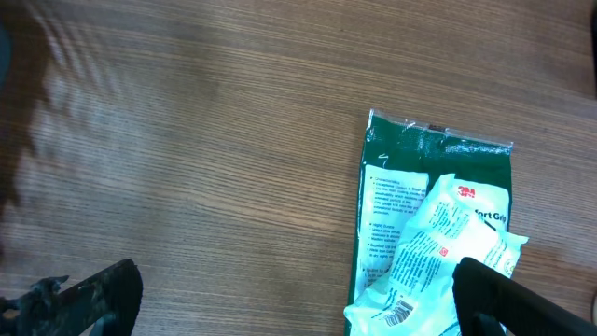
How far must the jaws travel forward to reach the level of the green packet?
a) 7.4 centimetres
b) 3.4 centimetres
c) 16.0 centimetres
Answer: c
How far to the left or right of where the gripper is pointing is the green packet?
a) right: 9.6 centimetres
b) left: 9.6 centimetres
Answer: a
